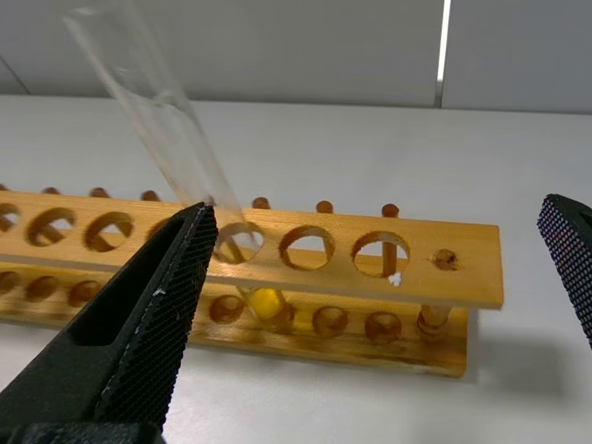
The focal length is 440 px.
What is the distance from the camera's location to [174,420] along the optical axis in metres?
0.23

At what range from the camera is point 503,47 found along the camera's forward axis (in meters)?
0.29

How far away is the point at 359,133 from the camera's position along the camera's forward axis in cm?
34.3

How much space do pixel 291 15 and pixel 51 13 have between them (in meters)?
0.21

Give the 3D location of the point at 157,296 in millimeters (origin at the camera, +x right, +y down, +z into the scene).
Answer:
(-28, 15, 94)

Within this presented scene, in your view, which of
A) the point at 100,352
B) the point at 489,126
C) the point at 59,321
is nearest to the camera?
the point at 100,352

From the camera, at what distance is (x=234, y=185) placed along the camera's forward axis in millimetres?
331

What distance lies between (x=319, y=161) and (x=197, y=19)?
145 millimetres

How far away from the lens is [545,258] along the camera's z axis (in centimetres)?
24.7

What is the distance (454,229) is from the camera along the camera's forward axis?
168mm

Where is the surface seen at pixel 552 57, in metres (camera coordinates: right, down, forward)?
(0.181, -0.116, 0.290)

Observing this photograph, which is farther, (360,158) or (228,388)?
(360,158)

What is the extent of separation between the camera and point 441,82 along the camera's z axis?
12.98 inches

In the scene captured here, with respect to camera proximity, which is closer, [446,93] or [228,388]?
[228,388]

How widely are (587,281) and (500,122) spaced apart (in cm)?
26.4

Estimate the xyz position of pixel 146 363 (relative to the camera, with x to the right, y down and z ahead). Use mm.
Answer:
(-28, 27, 86)

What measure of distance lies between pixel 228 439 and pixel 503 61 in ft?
0.99

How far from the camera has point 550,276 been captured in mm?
240

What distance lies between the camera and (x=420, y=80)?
0.33 meters

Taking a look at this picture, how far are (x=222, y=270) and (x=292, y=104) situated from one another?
0.772 feet

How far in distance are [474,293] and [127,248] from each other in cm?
14.2

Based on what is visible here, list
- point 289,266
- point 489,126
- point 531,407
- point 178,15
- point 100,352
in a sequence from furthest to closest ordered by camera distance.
point 178,15 → point 489,126 → point 531,407 → point 289,266 → point 100,352
